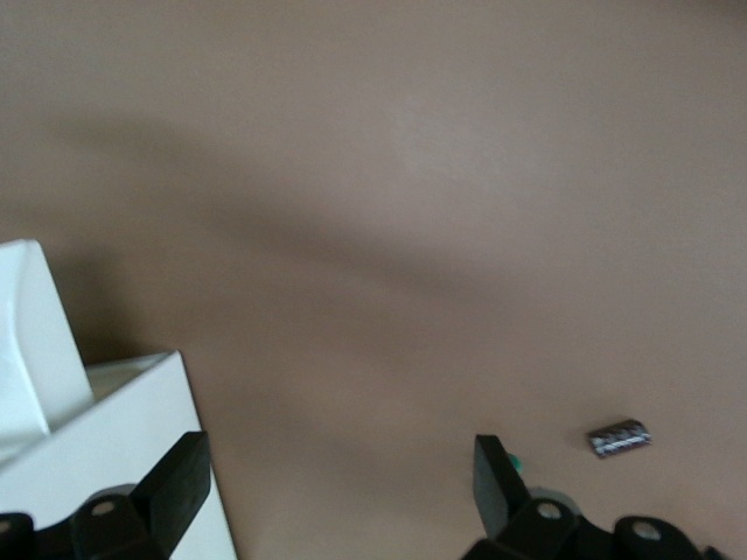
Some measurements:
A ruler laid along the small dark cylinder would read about 6.9 centimeters.
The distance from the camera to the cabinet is 39.5 centimeters.
